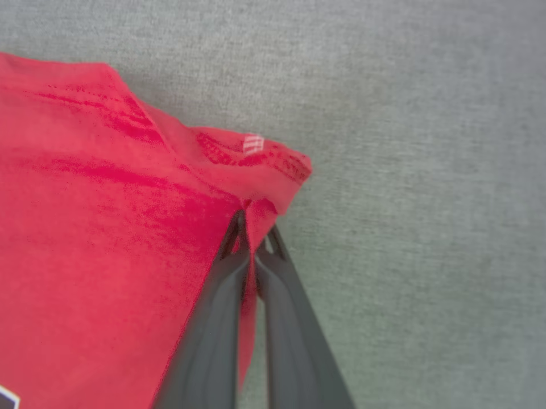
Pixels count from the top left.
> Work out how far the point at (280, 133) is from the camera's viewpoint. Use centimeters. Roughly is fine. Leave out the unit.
13
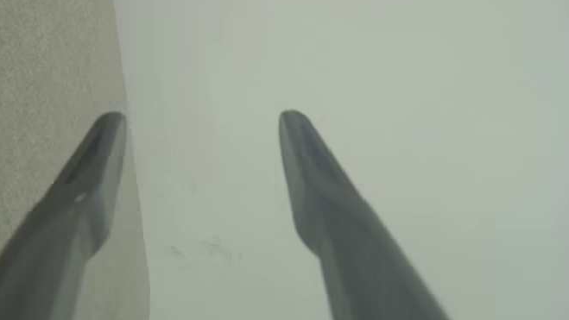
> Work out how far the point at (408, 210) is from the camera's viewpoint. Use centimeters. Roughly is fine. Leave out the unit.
92
